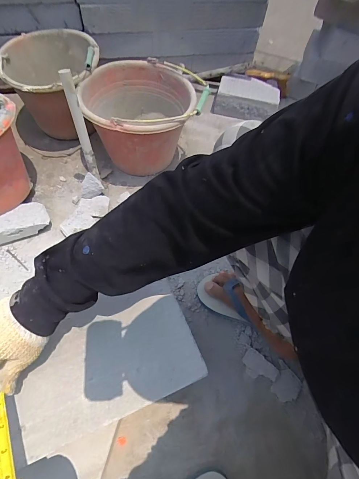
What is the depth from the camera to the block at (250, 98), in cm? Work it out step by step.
Opposite edges: (217, 92), (278, 105)
Actual span parallel to the image plane: about 21.5 cm
Span in the image = sqrt((278 - 217)^2 + (105 - 92)^2) = 62 px
Focal length: about 270 px
Depth = focal length * actual span / span in the image = 270 * 21.5 / 62 = 93.6 cm
